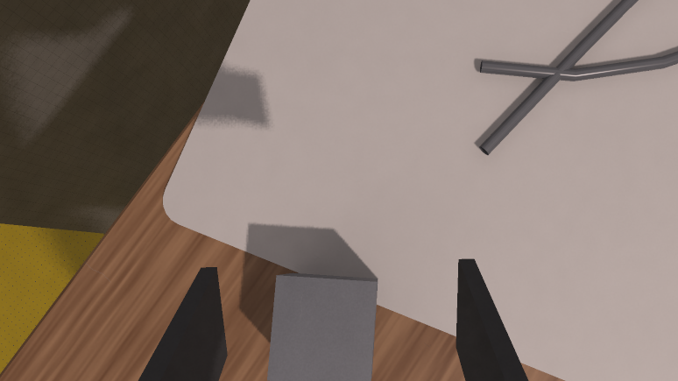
the block seen at (322, 328) distance along gripper axis (cm)	8
fingertip distance (the surface at (404, 24)) (cm)	18
the block seen at (322, 328) alignment move from the gripper's centerline (cm; count right and up as positive)	[-1, -6]
